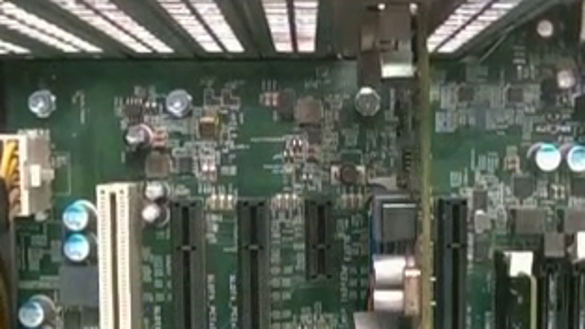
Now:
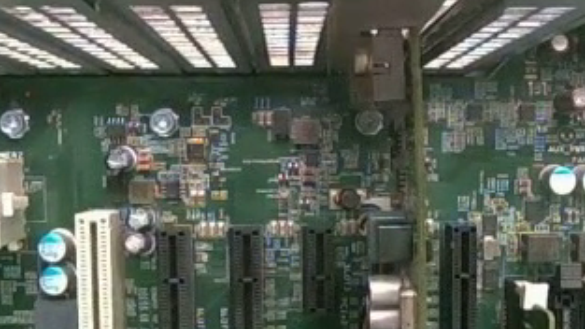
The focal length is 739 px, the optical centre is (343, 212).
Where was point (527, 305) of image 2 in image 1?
[513, 272]
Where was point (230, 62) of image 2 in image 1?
[239, 47]
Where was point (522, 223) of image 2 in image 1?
[511, 198]
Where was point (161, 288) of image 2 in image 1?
[175, 256]
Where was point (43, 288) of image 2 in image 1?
[67, 254]
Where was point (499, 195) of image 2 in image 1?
[490, 171]
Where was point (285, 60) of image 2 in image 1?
[288, 46]
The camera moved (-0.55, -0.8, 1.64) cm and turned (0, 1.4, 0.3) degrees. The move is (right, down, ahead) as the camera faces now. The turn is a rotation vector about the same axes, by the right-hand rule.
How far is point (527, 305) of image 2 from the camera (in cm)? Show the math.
Same point in image 1: (513, 272)
Lens distortion: small
Corrected for the turn = (513, 272) rotated by (0, -1.4, -0.3) degrees = (494, 271)
Disparity in y = 271 - 305 = -34 px
Pixels from centre = 271 - 212 = 59 px
Depth = (focal length * move down - pixels from centre * move ahead) / disparity = (739 * (-0.8) - 59 * 1.64) / (-34) = (-591.2 - 96.76) / (-34) = -687.96 / (-34) = 20.2 cm
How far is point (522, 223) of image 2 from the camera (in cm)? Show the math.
Same point in image 1: (511, 198)
Lens distortion: small
Corrected for the turn = (511, 198) rotated by (0, -1.4, -0.3) degrees = (492, 197)
Disparity in x = 492 - 522 = -30 px
Pixels from centre = 492 - 343 = 149 px
Depth = (focal length * move right - pixels from centre * move ahead) / disparity = (739 * (-0.55) - 149 * 1.64) / (-30) = (-406.45 - 244.36) / (-30) = -650.81 / (-30) = 21.7 cm
